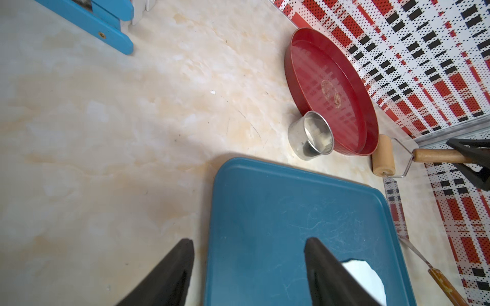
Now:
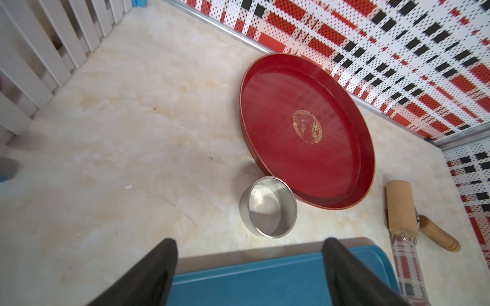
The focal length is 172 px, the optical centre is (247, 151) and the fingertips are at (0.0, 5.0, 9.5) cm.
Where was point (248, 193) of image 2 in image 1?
[299, 122]
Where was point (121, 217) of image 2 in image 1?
[210, 112]
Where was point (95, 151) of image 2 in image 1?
[187, 57]
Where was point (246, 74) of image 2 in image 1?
[292, 38]
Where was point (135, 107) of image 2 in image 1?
[212, 35]
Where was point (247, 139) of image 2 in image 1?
[294, 87]
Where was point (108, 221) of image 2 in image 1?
[201, 112]
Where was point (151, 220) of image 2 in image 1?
[230, 122]
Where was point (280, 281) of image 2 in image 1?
[318, 192]
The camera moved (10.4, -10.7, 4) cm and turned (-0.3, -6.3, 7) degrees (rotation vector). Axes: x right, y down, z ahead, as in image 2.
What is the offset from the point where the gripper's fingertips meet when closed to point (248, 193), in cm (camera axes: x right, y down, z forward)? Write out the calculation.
Match in image 1: (299, 122)
Lens distortion: small
Corrected for the turn = (299, 122) rotated by (0.3, 6.3, -7) degrees = (316, 112)
Shift in y = 112 - 193 = -81 px
Pixels from centre = 112 - 151 = -39 px
Depth = (focal length · move down - pixels from centre · move ahead) / shift = (172 · (-10.7) - (-39) · 4) / (-81) = (-1840.4 - (-156)) / (-81) = -1684.4 / (-81) = 20.8 cm
Right of the camera ≈ 0.1 cm
Down from the camera ≈ 4.8 cm
Offset = (right, down, depth) - fingertips = (0.1, 4.8, 20.8) - (0.0, 5.0, 9.5) = (0.1, -0.2, 11.3) cm
Between the fingers? no
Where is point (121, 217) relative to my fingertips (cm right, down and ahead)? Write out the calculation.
Match in image 1: (210, 112)
Lens distortion: small
Corrected for the turn = (210, 112) rotated by (0.3, 6.3, -7) degrees = (225, 115)
Shift in x = 225 - 121 = 104 px
Pixels from centre = 225 - 247 = -22 px
Depth = (focal length · move right - pixels from centre · move ahead) / shift = (172 · 10.4 - (-22) · 4) / 104 = (1788.8 - (-88)) / 104 = 1876.8 / 104 = 18.0 cm
Right of the camera ≈ -13.3 cm
Down from the camera ≈ 6.5 cm
Offset = (right, down, depth) - fingertips = (-13.3, 6.5, 18.0) - (0.0, 5.0, 9.5) = (-13.3, 1.5, 8.5) cm
Between the fingers? no
